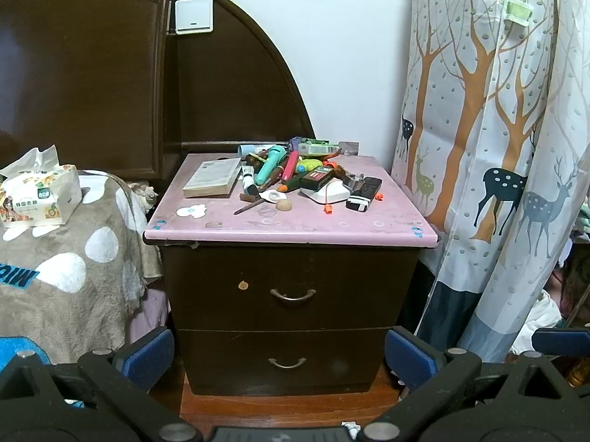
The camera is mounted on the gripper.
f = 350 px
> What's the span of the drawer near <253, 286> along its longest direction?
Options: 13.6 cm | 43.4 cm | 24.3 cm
43.4 cm
